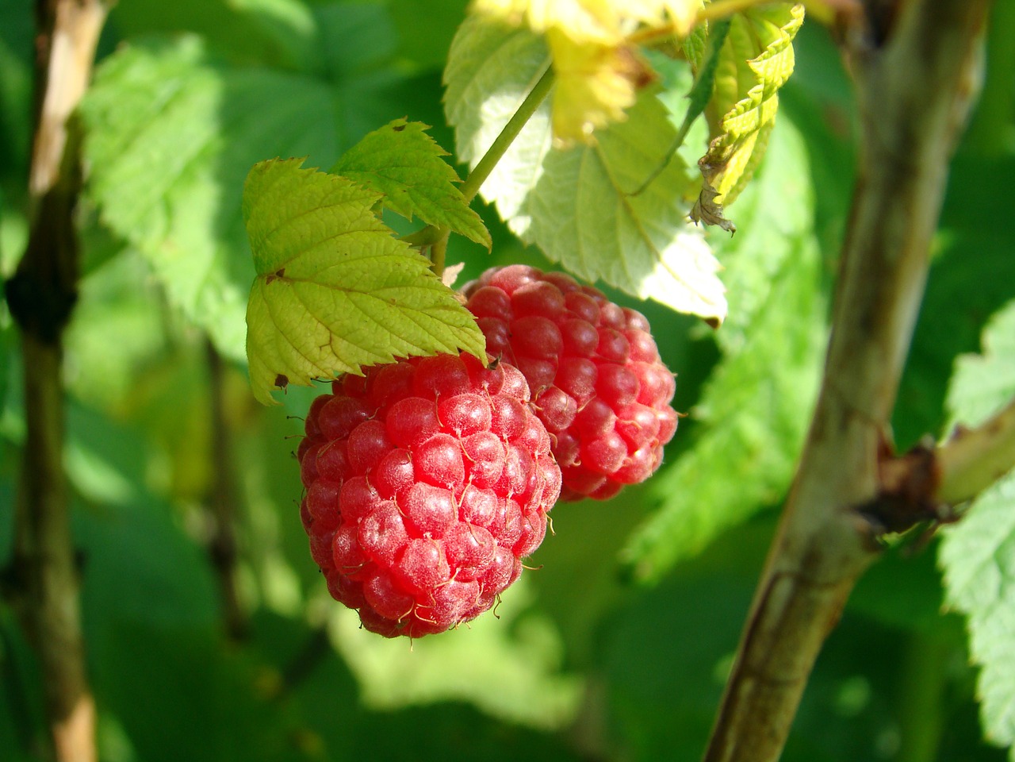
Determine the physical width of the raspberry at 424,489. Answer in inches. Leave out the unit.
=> 0.8
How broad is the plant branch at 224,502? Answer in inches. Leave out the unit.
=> 0.2
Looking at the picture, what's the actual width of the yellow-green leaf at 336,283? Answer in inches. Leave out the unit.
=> 0.6
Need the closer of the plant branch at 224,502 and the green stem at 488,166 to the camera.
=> green stem
